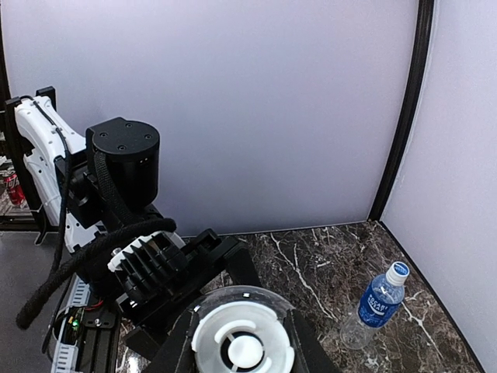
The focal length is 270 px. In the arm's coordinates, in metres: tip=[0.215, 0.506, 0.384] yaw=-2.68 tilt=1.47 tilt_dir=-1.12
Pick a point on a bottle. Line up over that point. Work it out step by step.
Bottle: pixel (382, 298)
Spot straight below the gripper: (241, 321)
Error right in the image ≈ 0.219 m
Error up in the image ≈ 0.144 m
Image right, in the arm's axes = (cos(yaw), sin(yaw)) = (cos(-2.68), sin(-2.68)) = (-0.895, -0.445)
Image up, in the arm's axes = (-sin(yaw), cos(yaw)) = (0.445, -0.895)
Move = error right * image right + error up * image up = 0.219 * (-0.895, -0.445) + 0.144 * (0.445, -0.895) = (-0.132, -0.226) m
Goal = tip + move = (0.215, 0.506) + (-0.132, -0.226) = (0.083, 0.280) m
Distance to move = sqrt((-0.132)^2 + (-0.226)^2) = 0.262 m
Lined up before the move (within 0.02 m)? 0.262 >= 0.02, so no
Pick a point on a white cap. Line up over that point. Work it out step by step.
White cap: pixel (397, 272)
Spot straight below the gripper: (241, 321)
Error right in the image ≈ 0.230 m
Error up in the image ≈ 0.156 m
Image right, in the arm's axes = (cos(yaw), sin(yaw)) = (cos(-2.68), sin(-2.68)) = (-0.895, -0.445)
Image up, in the arm's axes = (-sin(yaw), cos(yaw)) = (0.445, -0.895)
Move = error right * image right + error up * image up = 0.230 * (-0.895, -0.445) + 0.156 * (0.445, -0.895) = (-0.136, -0.242) m
Goal = tip + move = (0.215, 0.506) + (-0.136, -0.242) = (0.079, 0.264) m
Distance to move = sqrt((-0.136)^2 + (-0.242)^2) = 0.278 m
Lined up before the move (within 0.02 m)? 0.278 >= 0.02, so no
